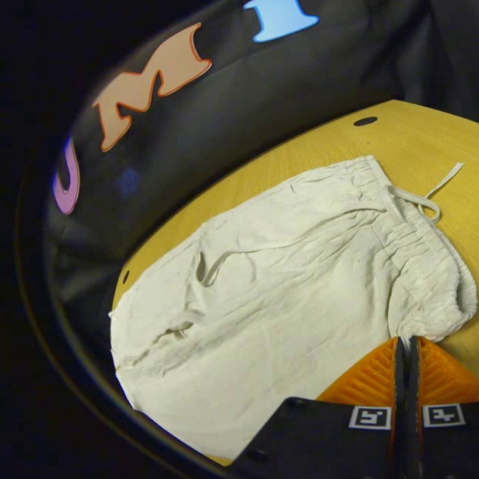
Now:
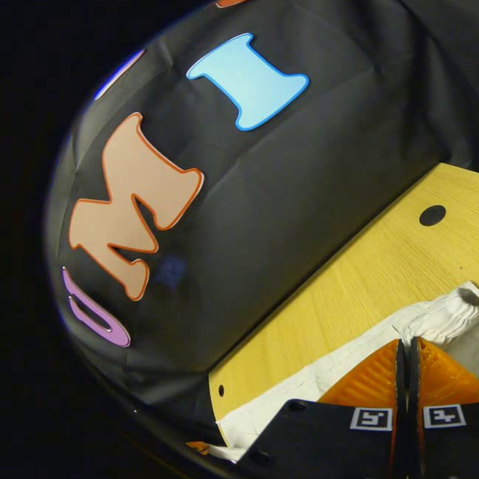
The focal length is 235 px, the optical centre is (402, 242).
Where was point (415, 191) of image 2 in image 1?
[362, 112]
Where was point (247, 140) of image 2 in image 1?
[254, 48]
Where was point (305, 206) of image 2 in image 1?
[270, 98]
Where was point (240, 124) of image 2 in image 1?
[256, 38]
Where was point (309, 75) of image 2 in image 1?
[320, 18]
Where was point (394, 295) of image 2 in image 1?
[303, 164]
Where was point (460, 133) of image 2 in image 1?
[419, 82]
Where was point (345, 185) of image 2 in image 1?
[306, 91]
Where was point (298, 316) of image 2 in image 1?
[224, 188]
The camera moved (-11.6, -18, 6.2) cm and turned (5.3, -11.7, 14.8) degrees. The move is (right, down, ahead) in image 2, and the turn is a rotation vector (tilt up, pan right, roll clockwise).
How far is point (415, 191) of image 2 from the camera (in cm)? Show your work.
Match in image 1: (362, 112)
Lens distortion: too large to triangulate
Estimated depth: about 52.3 cm
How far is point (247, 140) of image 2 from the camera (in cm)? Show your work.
Match in image 1: (254, 48)
Lens distortion: too large to triangulate
Estimated depth: about 32.6 cm
